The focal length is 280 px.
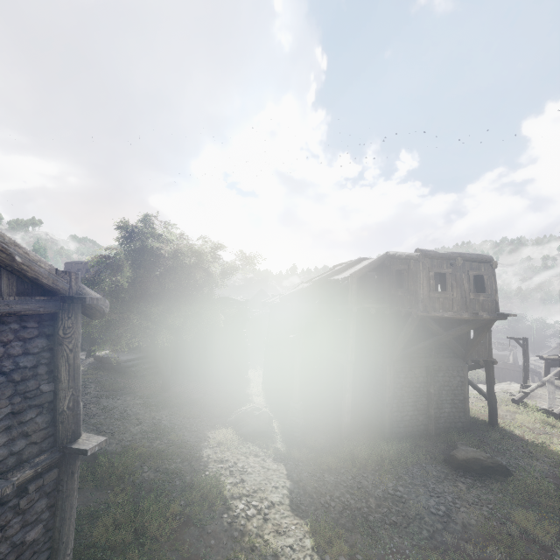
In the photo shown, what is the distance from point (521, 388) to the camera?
2197 centimetres

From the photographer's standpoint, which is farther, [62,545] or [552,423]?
[552,423]

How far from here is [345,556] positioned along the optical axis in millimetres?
7570

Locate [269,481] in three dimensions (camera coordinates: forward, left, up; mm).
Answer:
(10156, 365, -7316)

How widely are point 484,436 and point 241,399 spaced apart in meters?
13.8

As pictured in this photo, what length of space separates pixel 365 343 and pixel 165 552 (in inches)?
520

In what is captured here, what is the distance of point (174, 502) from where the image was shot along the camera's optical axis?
8531 millimetres

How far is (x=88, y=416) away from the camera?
13.5m

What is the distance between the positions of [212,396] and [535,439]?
713 inches

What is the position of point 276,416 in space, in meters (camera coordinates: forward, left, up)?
(15.98, 0.22, -7.76)

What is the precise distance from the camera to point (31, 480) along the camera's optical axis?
16.4 ft

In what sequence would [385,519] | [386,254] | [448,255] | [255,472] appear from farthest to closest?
[386,254]
[448,255]
[255,472]
[385,519]

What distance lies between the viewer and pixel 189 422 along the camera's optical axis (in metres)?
14.2

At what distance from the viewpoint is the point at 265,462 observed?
1141 cm

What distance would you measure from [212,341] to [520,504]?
2285cm

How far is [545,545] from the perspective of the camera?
27.3 ft

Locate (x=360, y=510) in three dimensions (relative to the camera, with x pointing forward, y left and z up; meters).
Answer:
(9.50, -2.75, -7.82)

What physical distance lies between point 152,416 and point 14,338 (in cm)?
1155

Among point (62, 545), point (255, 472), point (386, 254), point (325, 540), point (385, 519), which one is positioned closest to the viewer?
point (62, 545)

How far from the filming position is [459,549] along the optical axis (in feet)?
27.1

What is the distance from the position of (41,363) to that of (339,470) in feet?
37.0

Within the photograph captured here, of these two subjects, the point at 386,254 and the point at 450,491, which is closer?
the point at 450,491

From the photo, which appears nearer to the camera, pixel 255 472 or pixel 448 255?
pixel 255 472
